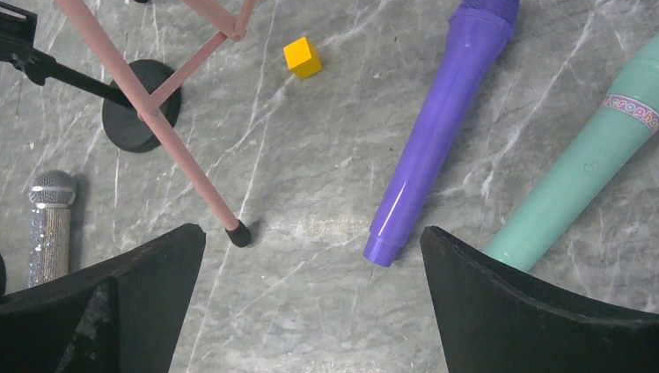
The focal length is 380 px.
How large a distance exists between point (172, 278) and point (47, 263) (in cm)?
43.6

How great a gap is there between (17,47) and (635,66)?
0.453 meters

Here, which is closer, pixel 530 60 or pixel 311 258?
pixel 530 60

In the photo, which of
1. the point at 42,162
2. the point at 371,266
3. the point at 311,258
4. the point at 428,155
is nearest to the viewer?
the point at 428,155

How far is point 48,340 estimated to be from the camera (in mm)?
67

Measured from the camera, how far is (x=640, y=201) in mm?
266

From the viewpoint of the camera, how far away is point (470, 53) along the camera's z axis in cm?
28.3

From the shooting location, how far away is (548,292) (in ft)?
0.267

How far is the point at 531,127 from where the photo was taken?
29.8 cm

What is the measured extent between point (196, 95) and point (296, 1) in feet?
0.499

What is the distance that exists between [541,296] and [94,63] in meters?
0.598

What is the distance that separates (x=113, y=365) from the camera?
0.087 meters

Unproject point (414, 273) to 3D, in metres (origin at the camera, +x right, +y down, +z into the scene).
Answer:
(0.070, 0.072, 0.317)

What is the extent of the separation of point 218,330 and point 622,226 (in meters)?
0.356

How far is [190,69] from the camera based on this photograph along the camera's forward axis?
1.054 ft

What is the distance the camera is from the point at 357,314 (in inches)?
13.00

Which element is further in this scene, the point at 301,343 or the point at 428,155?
the point at 301,343

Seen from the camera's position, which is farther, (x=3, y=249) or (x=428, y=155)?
(x=3, y=249)

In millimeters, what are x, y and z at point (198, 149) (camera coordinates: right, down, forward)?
(-146, -42, 422)

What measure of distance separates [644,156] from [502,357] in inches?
10.60

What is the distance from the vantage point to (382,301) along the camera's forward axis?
324 millimetres

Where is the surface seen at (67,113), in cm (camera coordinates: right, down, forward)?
(-36.5, -10.1, 52.0)

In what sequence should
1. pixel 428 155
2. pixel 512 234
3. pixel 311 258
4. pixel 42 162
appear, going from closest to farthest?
pixel 512 234, pixel 428 155, pixel 311 258, pixel 42 162
